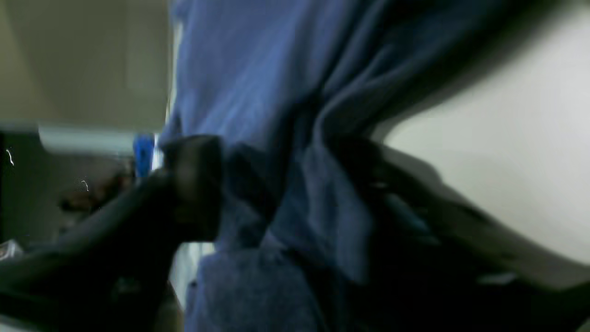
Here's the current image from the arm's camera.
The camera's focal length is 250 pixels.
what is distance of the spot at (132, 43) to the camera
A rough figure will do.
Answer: 61 centimetres
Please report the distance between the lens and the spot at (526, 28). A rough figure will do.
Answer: 8 centimetres
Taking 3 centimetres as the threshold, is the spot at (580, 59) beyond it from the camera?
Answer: Yes
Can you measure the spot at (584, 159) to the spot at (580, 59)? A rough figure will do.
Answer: 3 centimetres
